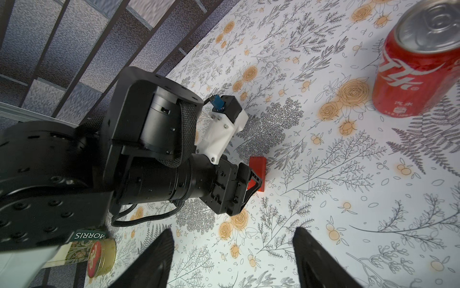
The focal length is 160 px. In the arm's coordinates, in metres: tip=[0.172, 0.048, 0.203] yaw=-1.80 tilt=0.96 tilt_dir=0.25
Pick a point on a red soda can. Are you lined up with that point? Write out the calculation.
Red soda can: pixel (418, 70)
Going straight down, the gripper lands at: (304, 220)
Gap right in the image ≈ 0.137 m
Gap up in the image ≈ 0.129 m
Image right, in the arm's axes = (cos(yaw), sin(yaw)) = (cos(-1.80), sin(-1.80)) = (-0.227, -0.974)
Image up, in the arm's axes = (-sin(yaw), cos(yaw)) = (0.974, -0.227)
Move = gap right * image right + gap up * image up = 0.137 * (-0.227, -0.974) + 0.129 * (0.974, -0.227) = (0.095, -0.163) m
Goal = tip + move = (0.172, 0.048) + (0.095, -0.163) = (0.267, -0.115) m
Length of the move = sqrt(0.095^2 + (-0.163)^2) = 0.189 m
Lined up (within 0.02 m)? 0.189 >= 0.02, so no
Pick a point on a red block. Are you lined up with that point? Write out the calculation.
Red block: pixel (258, 166)
Going straight down, the gripper lands at: (304, 220)
Gap right in the image ≈ -0.065 m
Gap up in the image ≈ 0.083 m
Image right, in the arm's axes = (cos(yaw), sin(yaw)) = (cos(-1.80), sin(-1.80)) = (-0.227, -0.974)
Image up, in the arm's axes = (-sin(yaw), cos(yaw)) = (0.974, -0.227)
Move = gap right * image right + gap up * image up = -0.065 * (-0.227, -0.974) + 0.083 * (0.974, -0.227) = (0.096, 0.044) m
Goal = tip + move = (0.172, 0.048) + (0.096, 0.044) = (0.268, 0.092) m
Length of the move = sqrt(0.096^2 + 0.044^2) = 0.106 m
Lined up (within 0.02 m)? 0.106 >= 0.02, so no
